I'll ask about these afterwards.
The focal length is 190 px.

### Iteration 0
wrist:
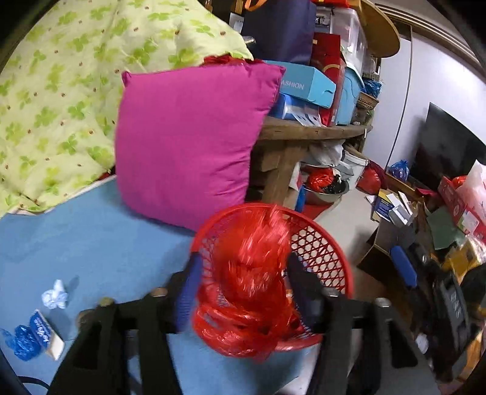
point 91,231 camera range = 14.6 in

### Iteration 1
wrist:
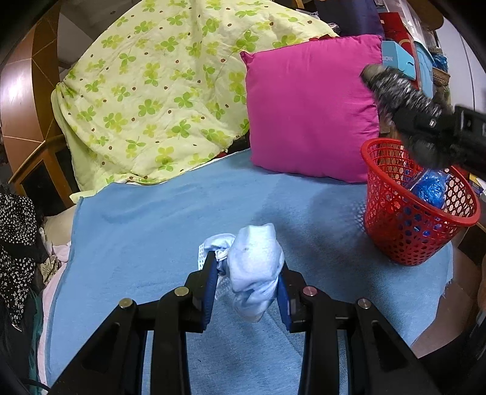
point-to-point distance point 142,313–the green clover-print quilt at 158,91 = 40.1 in
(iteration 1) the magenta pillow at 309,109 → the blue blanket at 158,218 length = 17.7 in

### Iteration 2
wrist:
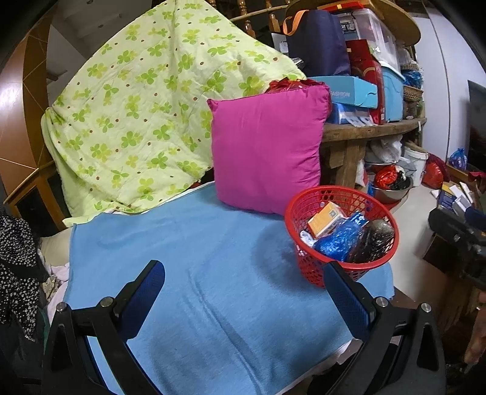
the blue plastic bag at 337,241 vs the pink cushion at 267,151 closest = the blue plastic bag
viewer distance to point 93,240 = 22.0 in
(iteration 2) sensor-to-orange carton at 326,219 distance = 14.8 in
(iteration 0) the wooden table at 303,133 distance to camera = 19.5 in
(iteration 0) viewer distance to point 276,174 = 22.9 in
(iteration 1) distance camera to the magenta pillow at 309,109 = 13.2 in
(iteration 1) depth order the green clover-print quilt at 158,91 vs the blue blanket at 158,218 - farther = the green clover-print quilt
